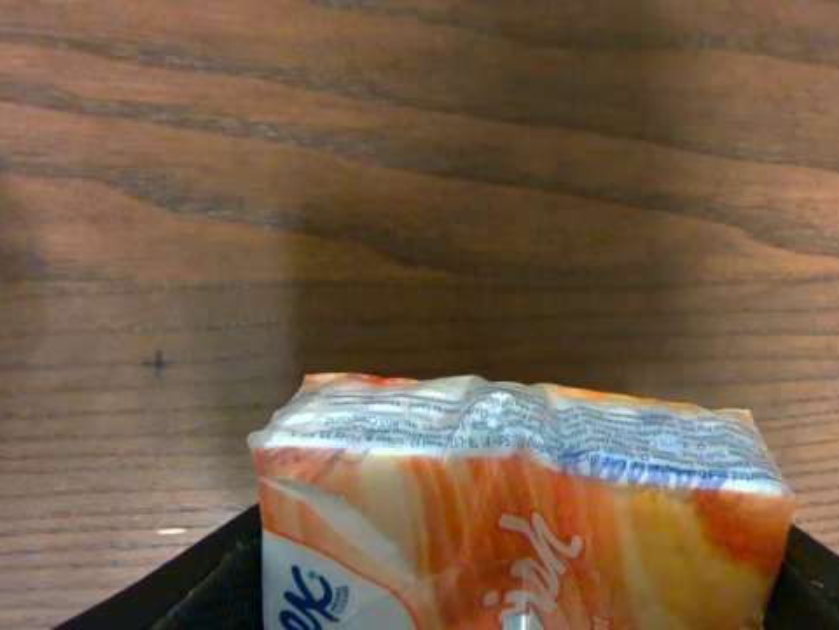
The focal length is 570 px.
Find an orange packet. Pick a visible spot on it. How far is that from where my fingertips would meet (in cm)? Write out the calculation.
Where the fingertips would meet: pixel (499, 516), depth ~ 9.5 cm
Orange packet: pixel (499, 506), depth ~ 6.7 cm
Ahead = object depth - fingertip depth = 6.7 - 9.5 = -2.8 cm
Right of the fingertips ~ 0.0 cm
Down from the fingertips ~ -1.1 cm
Distance = sqrt(ahead**2 + right**2 + down**2) = sqrt((-2.8)**2 + 0.0**2 + (-1.1)**2) = 3.0 cm
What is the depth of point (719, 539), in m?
0.068
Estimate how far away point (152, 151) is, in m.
0.113
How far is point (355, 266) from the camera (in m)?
0.119
